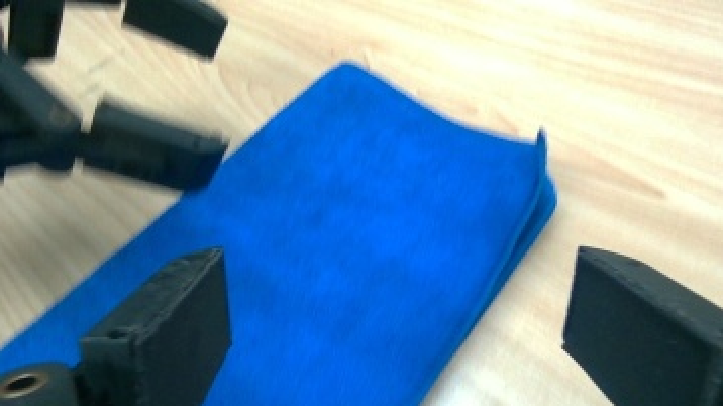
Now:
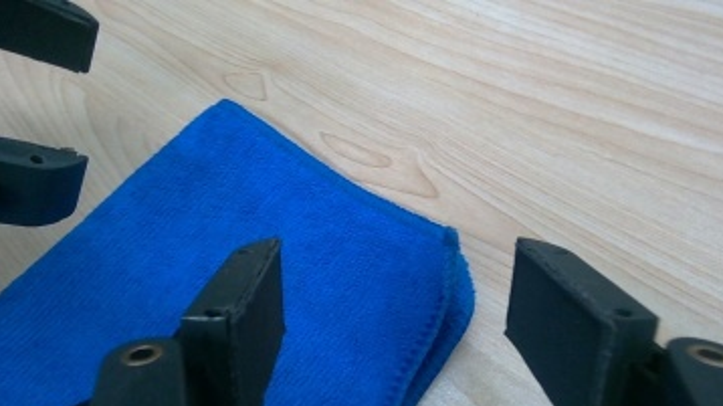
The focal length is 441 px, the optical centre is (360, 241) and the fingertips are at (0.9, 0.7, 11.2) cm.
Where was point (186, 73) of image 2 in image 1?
[300, 52]
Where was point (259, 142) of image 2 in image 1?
[370, 95]
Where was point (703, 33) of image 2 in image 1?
out of view
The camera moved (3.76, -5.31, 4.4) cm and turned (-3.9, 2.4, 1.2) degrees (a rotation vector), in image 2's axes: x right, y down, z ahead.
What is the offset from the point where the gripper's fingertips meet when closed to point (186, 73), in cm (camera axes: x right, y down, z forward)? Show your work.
In image 1: (300, 52)
Lens distortion: small
Corrected for the turn = (300, 52) rotated by (3.9, -2.4, -1.2) degrees = (274, 15)
Shift in x = 274 - 186 = 88 px
Pixels from centre = 274 - 360 = -86 px
Depth = (focal length * move right - pixels from centre * move ahead) / shift = (441 * 3.76 - (-86) * 4.4) / 88 = (1658.16 - (-378.4)) / 88 = 2036.56 / 88 = 23.1 cm
Right of the camera = (x - centre x) * depth / focal length = (186 - 360) * 23.1 / 441 = -9.1 cm
Down from the camera = (y - centre y) * depth / focal length = (73 - 241) * 23.1 / 441 = -8.8 cm
Offset = (right, down, depth) - fingertips = (-9.1, -8.8, 23.1) - (0.9, 0.7, 11.2) = (-10.0, -9.5, 11.9) cm
Between the fingers? no
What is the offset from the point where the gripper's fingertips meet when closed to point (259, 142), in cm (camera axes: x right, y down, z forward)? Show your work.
In image 1: (370, 95)
Lens distortion: small
Corrected for the turn = (370, 95) rotated by (3.9, -2.4, -1.2) degrees = (348, 61)
Shift in x = 348 - 259 = 89 px
Pixels from centre = 348 - 360 = -12 px
Depth = (focal length * move right - pixels from centre * move ahead) / shift = (441 * 3.76 - (-12) * 4.4) / 89 = (1658.16 - (-52.8)) / 89 = 1710.96 / 89 = 19.2 cm
Right of the camera = (x - centre x) * depth / focal length = (259 - 360) * 19.2 / 441 = -4.4 cm
Down from the camera = (y - centre y) * depth / focal length = (142 - 241) * 19.2 / 441 = -4.3 cm
Offset = (right, down, depth) - fingertips = (-4.4, -4.3, 19.2) - (0.9, 0.7, 11.2) = (-5.3, -5.0, 8.0) cm
Between the fingers? no
